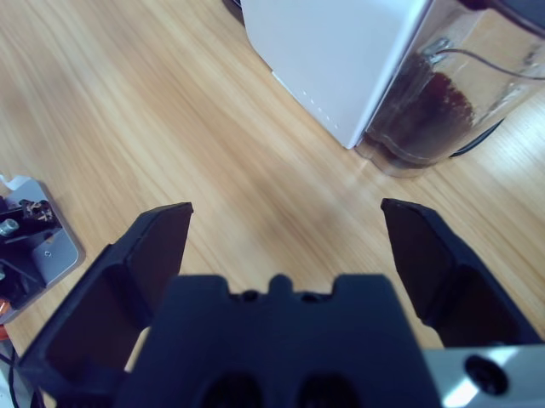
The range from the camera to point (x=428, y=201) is 25 cm.
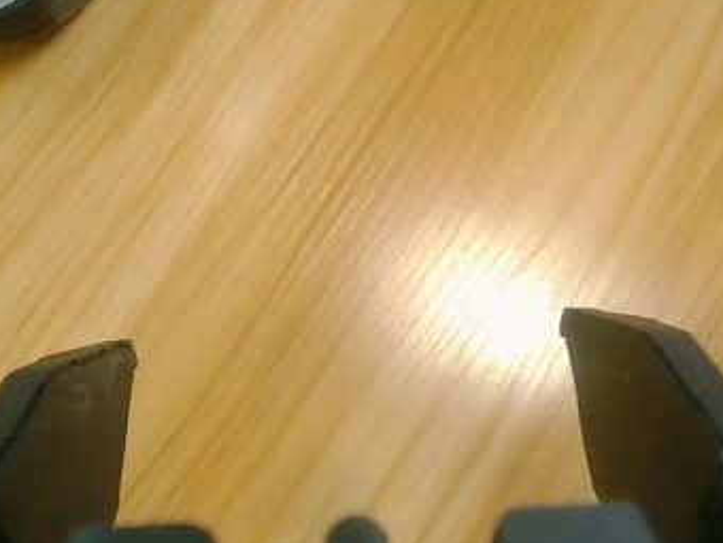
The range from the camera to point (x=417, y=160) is 23 cm.
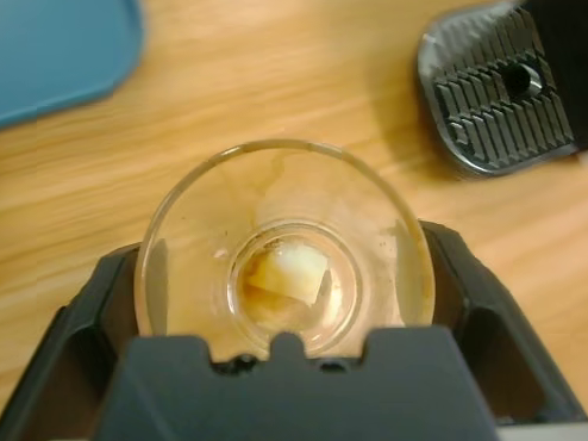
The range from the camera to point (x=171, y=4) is 18 cm.
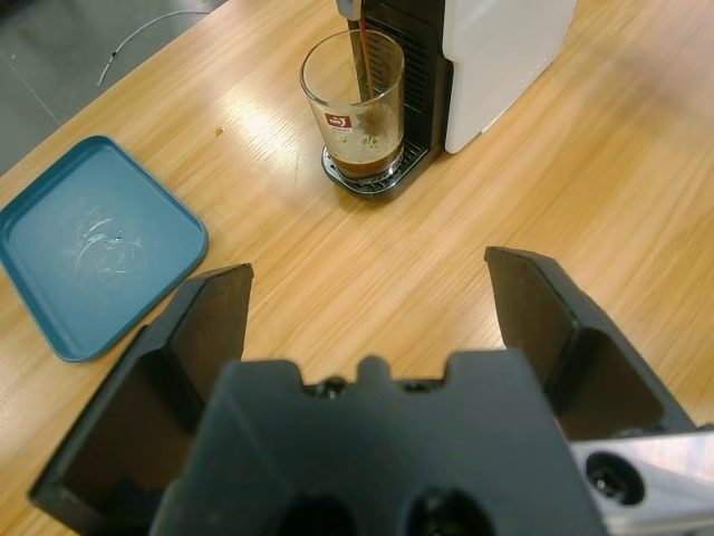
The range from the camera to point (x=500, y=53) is 25 cm.
